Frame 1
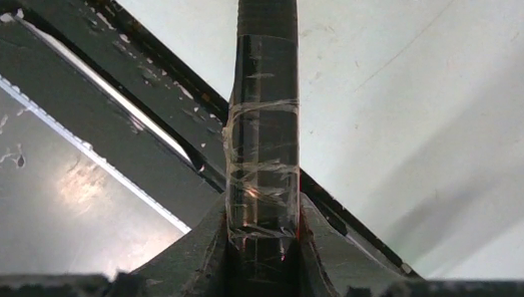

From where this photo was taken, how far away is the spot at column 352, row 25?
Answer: about 40.1 centimeters
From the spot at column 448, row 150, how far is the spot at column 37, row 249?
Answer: about 48.1 centimeters
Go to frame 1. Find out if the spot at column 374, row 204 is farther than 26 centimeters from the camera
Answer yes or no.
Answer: yes
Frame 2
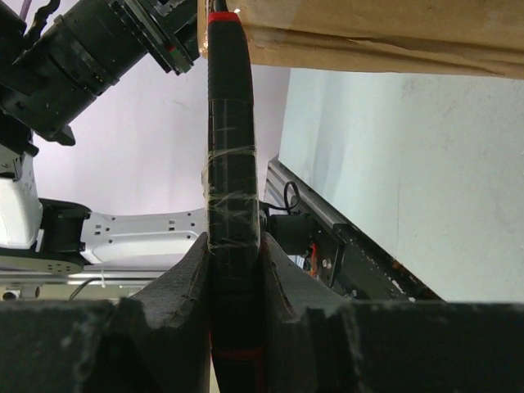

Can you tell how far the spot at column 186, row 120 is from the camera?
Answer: about 76.0 centimeters
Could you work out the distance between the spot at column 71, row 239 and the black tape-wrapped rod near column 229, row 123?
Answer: about 43.7 centimeters
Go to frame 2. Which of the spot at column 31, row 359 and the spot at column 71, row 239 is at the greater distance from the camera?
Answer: the spot at column 71, row 239
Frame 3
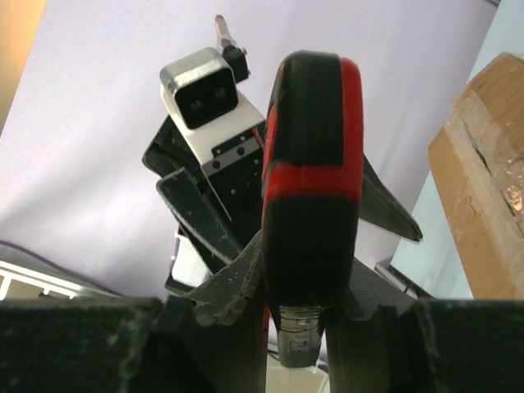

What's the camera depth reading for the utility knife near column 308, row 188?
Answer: about 6.4 centimeters
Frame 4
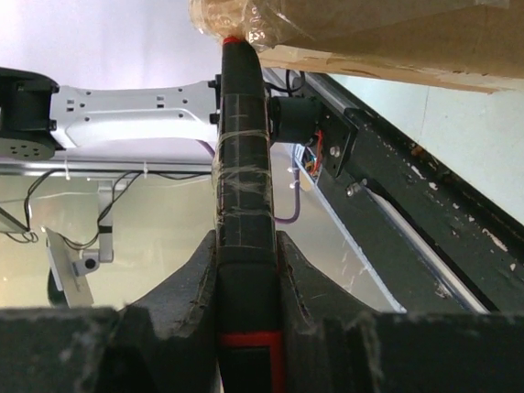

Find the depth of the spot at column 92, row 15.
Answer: about 67.1 centimeters
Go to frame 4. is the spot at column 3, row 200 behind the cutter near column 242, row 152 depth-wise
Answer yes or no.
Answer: yes
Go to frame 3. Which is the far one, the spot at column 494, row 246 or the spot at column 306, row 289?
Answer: the spot at column 494, row 246
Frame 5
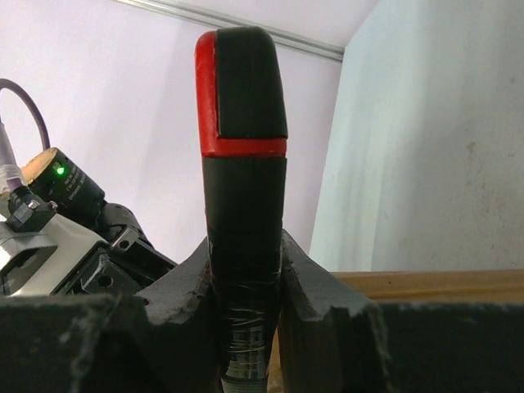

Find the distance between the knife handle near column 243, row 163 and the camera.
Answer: about 8.3 centimeters
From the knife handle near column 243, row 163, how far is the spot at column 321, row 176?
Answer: about 88.3 centimeters
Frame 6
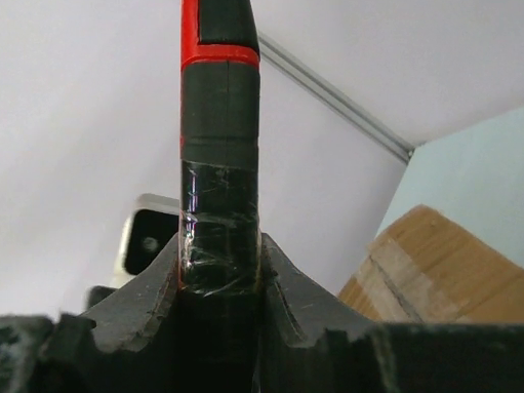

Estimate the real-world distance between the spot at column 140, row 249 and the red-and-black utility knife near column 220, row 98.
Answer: about 16.7 centimeters
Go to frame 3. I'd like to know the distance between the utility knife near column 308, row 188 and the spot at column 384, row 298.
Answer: about 3.3 centimeters
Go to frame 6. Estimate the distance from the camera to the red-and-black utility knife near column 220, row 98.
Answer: about 9.0 centimeters
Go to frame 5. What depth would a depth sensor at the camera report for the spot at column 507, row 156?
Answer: about 32.7 centimeters
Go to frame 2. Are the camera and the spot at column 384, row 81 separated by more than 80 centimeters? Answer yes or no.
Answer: no
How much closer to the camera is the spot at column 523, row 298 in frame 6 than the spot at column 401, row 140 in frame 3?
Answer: 58.5 centimeters
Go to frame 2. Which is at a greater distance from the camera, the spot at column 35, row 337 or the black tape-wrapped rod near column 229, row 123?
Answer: the black tape-wrapped rod near column 229, row 123
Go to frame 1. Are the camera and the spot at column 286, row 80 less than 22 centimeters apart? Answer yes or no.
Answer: yes
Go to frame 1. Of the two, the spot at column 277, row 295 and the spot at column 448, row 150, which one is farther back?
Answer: the spot at column 448, row 150
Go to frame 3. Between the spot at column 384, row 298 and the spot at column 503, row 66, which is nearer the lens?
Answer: the spot at column 384, row 298
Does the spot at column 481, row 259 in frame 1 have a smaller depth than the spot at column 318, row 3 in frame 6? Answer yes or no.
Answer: yes
